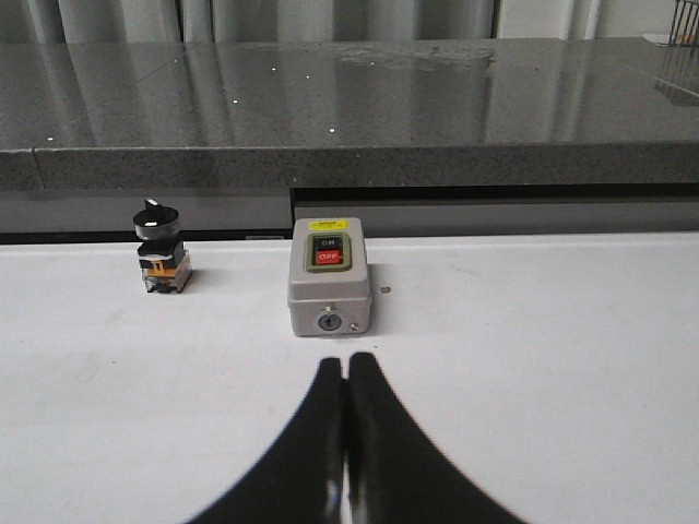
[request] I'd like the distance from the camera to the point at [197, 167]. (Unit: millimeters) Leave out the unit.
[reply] 480
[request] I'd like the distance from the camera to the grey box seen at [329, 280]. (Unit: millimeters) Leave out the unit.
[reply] 371
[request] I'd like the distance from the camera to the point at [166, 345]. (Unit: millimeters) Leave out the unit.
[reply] 389
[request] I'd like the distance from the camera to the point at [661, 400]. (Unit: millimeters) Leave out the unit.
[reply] 335
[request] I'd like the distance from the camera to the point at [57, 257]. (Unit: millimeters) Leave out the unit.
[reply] 500
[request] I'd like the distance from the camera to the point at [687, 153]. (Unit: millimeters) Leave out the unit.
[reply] 471
